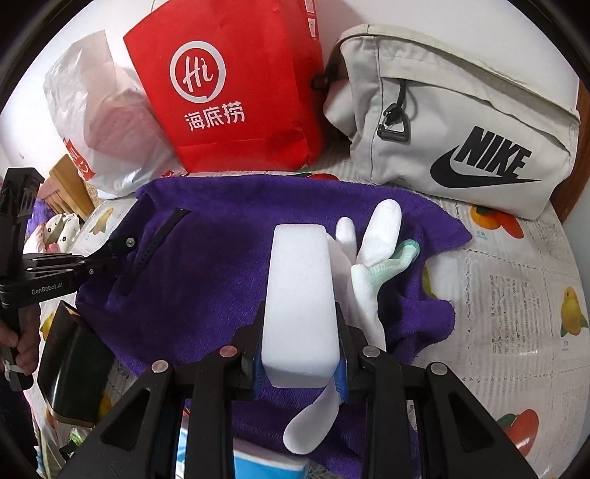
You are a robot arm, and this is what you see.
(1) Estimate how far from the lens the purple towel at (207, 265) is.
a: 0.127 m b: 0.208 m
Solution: b
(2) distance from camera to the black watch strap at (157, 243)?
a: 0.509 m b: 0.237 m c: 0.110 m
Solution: b
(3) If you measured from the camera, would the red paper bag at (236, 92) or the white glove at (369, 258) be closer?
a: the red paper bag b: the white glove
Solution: b
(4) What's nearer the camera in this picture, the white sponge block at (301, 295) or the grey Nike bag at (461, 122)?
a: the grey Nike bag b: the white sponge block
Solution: b
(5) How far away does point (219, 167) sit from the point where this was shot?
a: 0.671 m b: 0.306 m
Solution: b
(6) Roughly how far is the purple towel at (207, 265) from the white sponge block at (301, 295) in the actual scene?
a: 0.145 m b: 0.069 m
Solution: a
